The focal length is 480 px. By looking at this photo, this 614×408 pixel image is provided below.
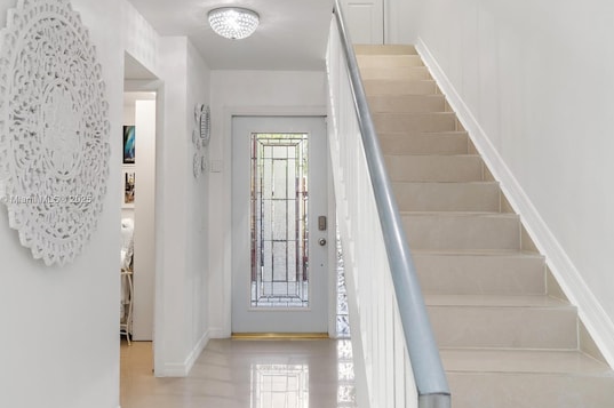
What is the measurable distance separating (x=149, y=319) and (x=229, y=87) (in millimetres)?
2236

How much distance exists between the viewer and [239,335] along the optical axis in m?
4.42

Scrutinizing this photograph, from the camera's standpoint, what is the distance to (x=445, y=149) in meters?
3.26

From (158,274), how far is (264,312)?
127cm

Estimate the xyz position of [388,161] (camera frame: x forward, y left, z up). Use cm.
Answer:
(301, -51, 27)

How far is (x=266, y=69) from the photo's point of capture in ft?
14.4

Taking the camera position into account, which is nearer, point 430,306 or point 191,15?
point 430,306

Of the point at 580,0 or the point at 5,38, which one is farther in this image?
the point at 580,0

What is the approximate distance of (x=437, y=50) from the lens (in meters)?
4.09

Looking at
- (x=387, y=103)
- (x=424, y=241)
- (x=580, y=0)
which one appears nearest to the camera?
(x=580, y=0)

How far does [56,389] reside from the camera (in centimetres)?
198

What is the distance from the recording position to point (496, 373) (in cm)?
174

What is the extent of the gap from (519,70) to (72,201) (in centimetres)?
232

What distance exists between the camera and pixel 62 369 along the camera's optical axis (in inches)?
79.9

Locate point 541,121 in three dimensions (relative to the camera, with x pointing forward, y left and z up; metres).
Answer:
(2.35, -1.16, 0.41)

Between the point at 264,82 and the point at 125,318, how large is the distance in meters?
2.51

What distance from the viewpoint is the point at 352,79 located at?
203 cm

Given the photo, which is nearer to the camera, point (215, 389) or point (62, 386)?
point (62, 386)

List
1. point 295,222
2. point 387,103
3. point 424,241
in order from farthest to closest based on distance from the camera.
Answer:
point 295,222 > point 387,103 > point 424,241

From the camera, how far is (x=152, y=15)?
9.97 feet

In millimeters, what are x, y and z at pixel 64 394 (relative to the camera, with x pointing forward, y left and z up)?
(2045, 1029, -810)

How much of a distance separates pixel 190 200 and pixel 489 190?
84.9 inches

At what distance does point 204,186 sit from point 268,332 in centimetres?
146
